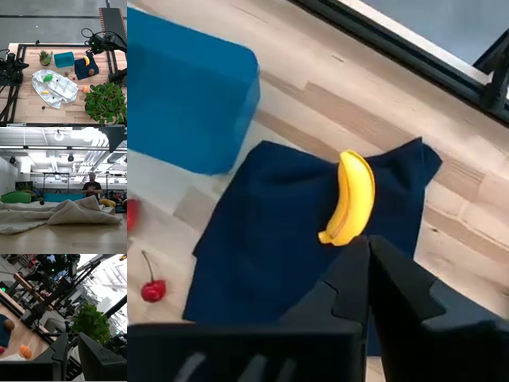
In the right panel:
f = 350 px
**Question:** Given the gripper's current pointing direction, how far ahead of the fingertips is the teal tupperware at (145, 95)?
**Answer:** Along the gripper's pointing direction, the teal tupperware at (145, 95) lies ahead of the fingertips by 11.7 inches.

**Question:** Operator question: how far should I jog the arm left/right and up/down to center on the teal tupperware at (145, 95)?
**Answer:** For the TCP to aim directly at the teal tupperware at (145, 95), the required in-plane correction is 8.9 inches to the left and 0.8 inches up.

**Question:** How far left or right of the fingertips is the cherry at (151, 288)?
**Answer:** The sideways correction needed to align the end effector with the cherry at (151, 288) is 7.9 inches to the left.

**Question:** Tell the distance of the fingers tips to the yellow banana at (351, 199).
**Answer:** The yellow banana at (351, 199) is located 8.9 inches from the end effector's fingertips.

**Question:** Would the hand remain short of the cherry at (151, 288) following a 10 inches forward move along its axis? Return a boolean.
**Answer:** false

